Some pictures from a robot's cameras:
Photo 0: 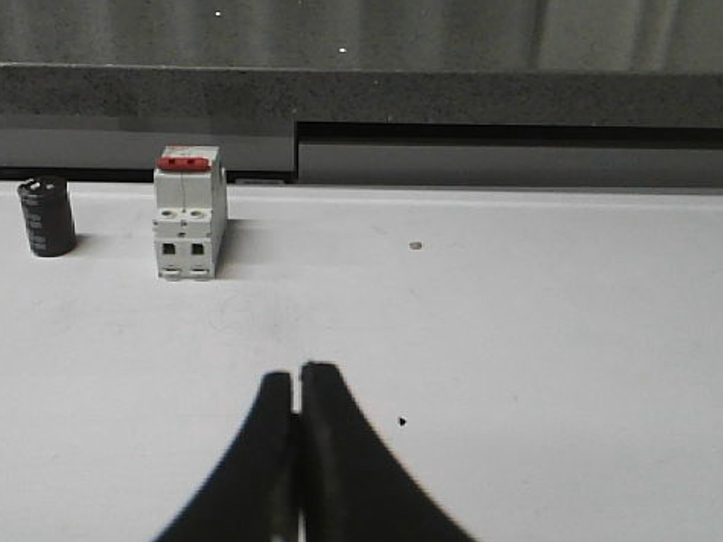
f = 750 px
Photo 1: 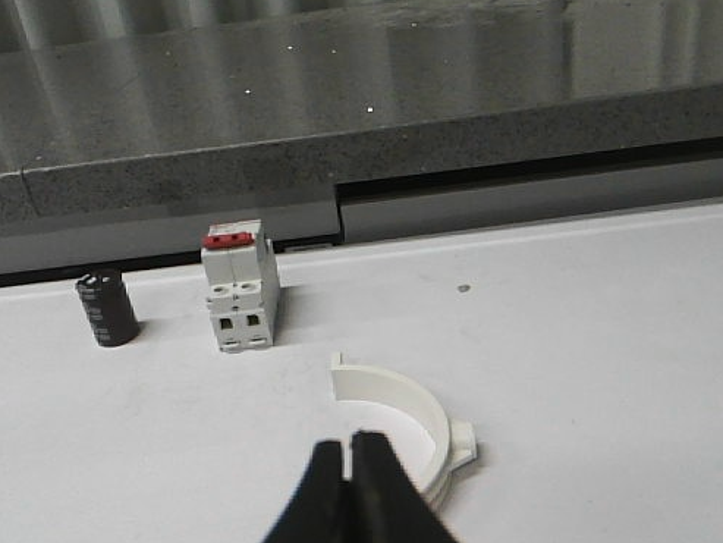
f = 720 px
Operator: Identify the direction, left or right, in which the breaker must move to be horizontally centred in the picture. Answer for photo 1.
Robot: Right.
